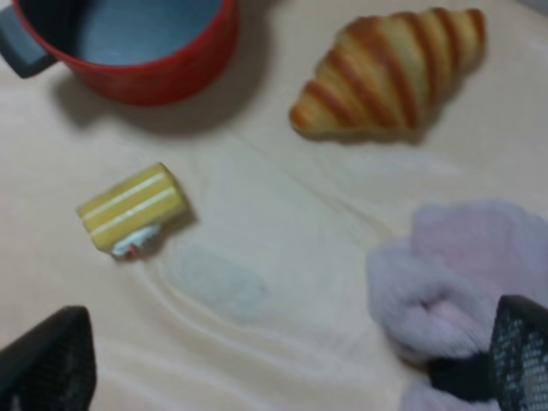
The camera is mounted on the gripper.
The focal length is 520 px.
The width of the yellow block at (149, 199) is 32 mm.
